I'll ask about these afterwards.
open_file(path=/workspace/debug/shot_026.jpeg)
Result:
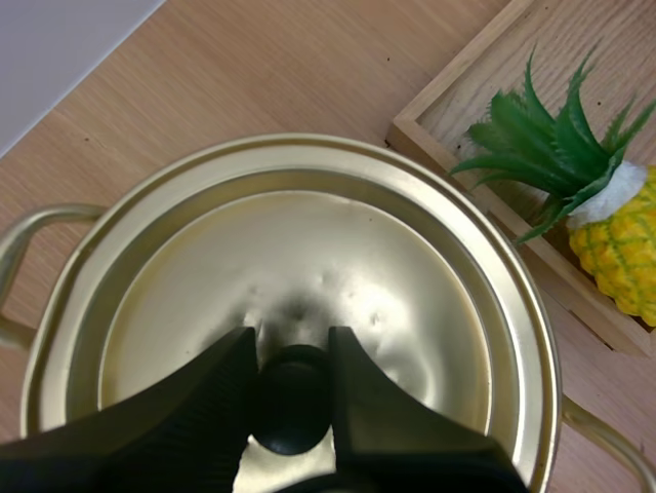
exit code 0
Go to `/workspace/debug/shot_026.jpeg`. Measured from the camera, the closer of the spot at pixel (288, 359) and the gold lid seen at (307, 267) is the spot at pixel (288, 359).
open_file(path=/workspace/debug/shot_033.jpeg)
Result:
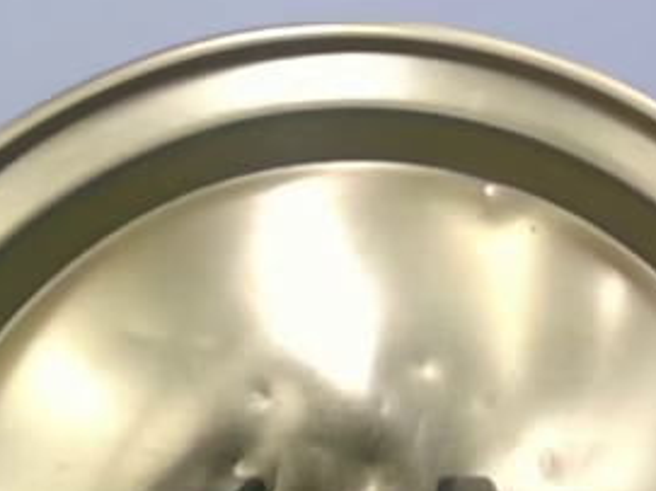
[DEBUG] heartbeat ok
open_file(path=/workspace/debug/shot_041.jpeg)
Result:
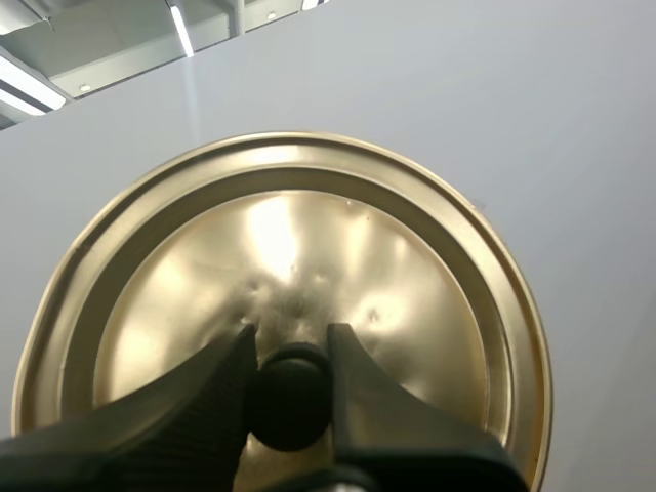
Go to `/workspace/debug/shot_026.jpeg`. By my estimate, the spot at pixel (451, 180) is 0.186m from the camera.
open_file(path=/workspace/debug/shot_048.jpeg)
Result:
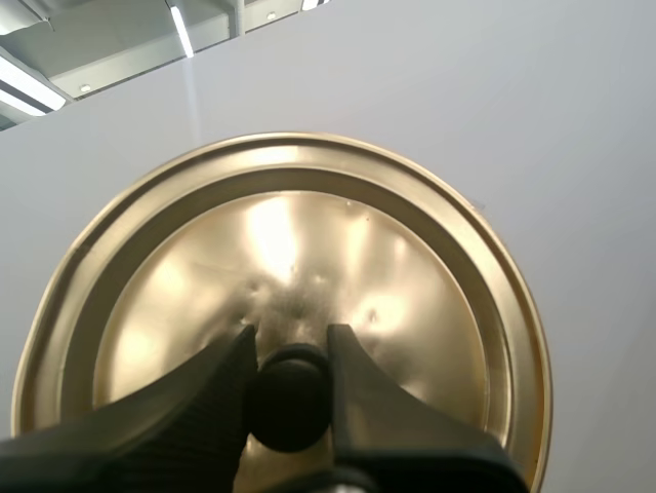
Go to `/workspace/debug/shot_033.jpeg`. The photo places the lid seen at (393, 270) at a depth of 0.152m.
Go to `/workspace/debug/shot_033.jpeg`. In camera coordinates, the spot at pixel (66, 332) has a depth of 0.158m.
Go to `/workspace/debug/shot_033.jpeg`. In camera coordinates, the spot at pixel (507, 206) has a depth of 0.153m.
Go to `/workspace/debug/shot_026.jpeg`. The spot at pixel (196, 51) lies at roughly 0.224m from the camera.
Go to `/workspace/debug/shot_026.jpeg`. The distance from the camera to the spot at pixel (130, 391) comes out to 0.138m.
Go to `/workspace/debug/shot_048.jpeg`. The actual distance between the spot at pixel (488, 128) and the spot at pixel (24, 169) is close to 0.389m.
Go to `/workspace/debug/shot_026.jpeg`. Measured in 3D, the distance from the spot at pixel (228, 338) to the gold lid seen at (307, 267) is 0.036m.
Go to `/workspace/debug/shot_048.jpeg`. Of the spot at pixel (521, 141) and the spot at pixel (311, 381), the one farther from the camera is the spot at pixel (521, 141).
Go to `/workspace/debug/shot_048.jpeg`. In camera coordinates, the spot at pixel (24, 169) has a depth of 0.327m.
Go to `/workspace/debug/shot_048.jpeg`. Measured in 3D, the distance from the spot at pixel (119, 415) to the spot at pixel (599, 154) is 0.388m.
